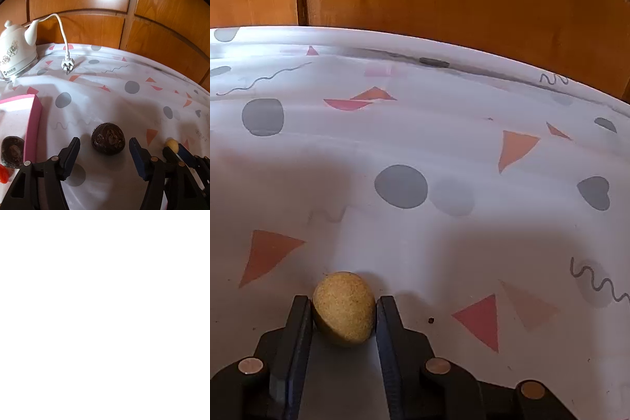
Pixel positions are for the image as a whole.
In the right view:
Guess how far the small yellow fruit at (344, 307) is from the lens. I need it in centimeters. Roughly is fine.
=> 11 centimeters
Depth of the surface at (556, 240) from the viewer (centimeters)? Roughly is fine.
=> 18 centimeters
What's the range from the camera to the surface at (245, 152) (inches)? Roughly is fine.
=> 7 inches
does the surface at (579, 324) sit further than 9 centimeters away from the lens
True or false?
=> true
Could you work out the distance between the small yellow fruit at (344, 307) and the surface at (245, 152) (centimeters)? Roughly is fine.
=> 13 centimeters
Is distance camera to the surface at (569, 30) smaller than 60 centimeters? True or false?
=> true
